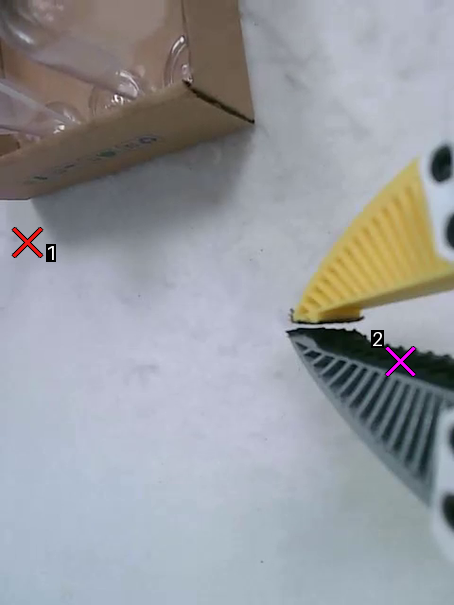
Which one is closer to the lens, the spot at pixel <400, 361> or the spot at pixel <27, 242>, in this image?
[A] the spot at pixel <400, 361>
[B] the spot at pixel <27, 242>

A

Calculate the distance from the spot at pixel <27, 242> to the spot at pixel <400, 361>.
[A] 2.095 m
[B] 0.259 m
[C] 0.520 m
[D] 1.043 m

B

